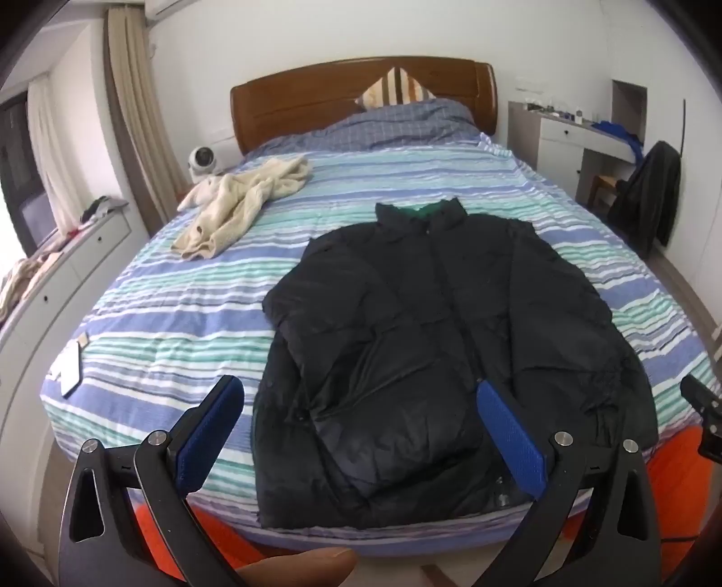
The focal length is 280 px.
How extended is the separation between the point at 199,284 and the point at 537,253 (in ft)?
2.149

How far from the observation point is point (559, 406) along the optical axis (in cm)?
21.1

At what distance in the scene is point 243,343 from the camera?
37.5 cm

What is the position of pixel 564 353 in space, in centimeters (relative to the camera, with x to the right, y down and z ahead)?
(24.0, 6.2, 26.2)

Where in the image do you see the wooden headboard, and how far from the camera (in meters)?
(293, 100), 1.431 meters

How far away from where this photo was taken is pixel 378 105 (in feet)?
4.590

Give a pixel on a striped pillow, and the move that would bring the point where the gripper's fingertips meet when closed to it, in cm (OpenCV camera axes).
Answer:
(397, 88), offset (23.2, -131.1, 120.6)

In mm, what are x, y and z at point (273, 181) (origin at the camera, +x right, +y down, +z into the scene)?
(-278, -386, 827)

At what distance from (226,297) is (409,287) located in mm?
318

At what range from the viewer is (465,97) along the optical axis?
139.7 centimetres

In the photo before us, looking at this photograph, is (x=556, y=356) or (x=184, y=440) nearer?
(x=184, y=440)

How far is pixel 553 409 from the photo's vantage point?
0.690 feet

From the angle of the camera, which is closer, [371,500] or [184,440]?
[184,440]

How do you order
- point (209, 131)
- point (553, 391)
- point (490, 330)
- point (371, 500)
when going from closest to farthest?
1. point (371, 500)
2. point (553, 391)
3. point (490, 330)
4. point (209, 131)

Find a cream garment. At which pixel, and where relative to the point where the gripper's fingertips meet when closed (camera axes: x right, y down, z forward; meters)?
[239,208], offset (-0.348, -0.302, 0.607)

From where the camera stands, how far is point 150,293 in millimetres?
499

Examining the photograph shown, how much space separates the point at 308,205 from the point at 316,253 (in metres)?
0.327

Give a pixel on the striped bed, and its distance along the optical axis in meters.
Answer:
(181, 316), 0.435 meters

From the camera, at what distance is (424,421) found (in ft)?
0.728

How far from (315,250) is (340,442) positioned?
36.4 centimetres

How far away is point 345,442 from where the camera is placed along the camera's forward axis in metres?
0.223

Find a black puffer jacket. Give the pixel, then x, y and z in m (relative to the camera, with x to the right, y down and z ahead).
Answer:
(433, 343), at (0.083, 0.049, 0.305)
